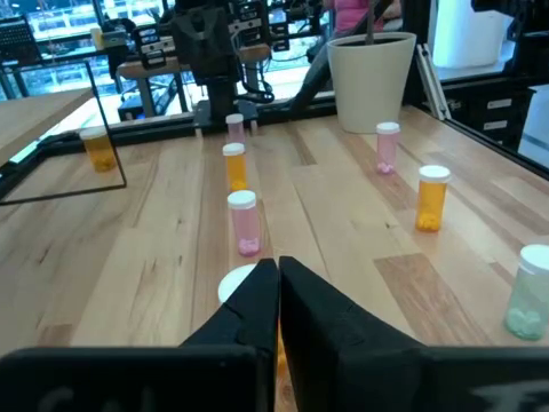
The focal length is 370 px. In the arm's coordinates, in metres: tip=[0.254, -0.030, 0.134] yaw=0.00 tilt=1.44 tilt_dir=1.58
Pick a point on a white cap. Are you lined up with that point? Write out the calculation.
White cap: pixel (546, 259)
Spot straight below the gripper: below the image
Gap right in the image ≈ 0.168 m
Gap up in the image ≈ 0.096 m
Image right, in the arm's axes = (cos(yaw), sin(yaw)) = (cos(0.00), sin(0.00)) = (1.000, 0.000)
Image up, in the arm's axes = (-sin(yaw), cos(yaw)) = (0.000, 1.000)
Move = gap right × image right + gap up × image up = 0.168 × (1.000, 0.000) + 0.096 × (0.000, 1.000) = (0.168, 0.096) m
New position = tip + move = (0.254, -0.030) + (0.168, 0.096) = (0.422, 0.066) m
Distance to move = √(0.168² + 0.096²) = 0.193 m
Lined up (within 0.02 m)? 0.193 ≥ 0.02, so no
